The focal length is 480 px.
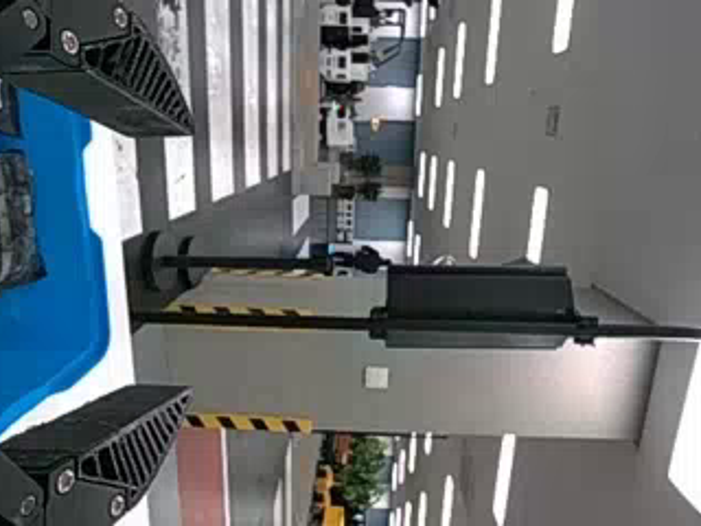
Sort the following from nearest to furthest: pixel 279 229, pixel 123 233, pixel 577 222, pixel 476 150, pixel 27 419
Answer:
pixel 27 419 < pixel 123 233 < pixel 577 222 < pixel 279 229 < pixel 476 150

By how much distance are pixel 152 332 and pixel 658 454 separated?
2753 millimetres

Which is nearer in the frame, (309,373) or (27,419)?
(27,419)

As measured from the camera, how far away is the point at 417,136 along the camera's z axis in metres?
9.77

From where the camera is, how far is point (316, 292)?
115.68 inches

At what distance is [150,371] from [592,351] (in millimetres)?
2347

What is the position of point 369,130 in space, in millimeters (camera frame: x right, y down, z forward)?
(395, -2806, 10008)

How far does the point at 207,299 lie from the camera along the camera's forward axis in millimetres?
2750

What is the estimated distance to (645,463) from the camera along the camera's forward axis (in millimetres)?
2602

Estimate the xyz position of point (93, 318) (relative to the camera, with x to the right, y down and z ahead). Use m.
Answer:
(-0.243, 0.053, 0.452)

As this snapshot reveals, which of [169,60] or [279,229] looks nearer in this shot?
[169,60]

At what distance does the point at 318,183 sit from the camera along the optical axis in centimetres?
744.0

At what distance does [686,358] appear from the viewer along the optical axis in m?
2.30

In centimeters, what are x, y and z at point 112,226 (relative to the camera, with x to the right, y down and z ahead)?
(-30.4, -4.6, 61.1)

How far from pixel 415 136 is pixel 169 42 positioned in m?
7.96

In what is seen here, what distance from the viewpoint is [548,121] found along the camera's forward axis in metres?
4.28

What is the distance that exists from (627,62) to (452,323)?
7.921ft

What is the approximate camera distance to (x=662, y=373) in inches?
97.98

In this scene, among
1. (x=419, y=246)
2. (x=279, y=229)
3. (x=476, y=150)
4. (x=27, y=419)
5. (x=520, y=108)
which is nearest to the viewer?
(x=27, y=419)

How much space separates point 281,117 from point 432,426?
4278 millimetres

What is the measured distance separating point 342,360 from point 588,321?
132.5 cm

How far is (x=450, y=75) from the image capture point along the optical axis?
28.269ft

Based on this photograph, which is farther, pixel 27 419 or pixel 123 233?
pixel 123 233
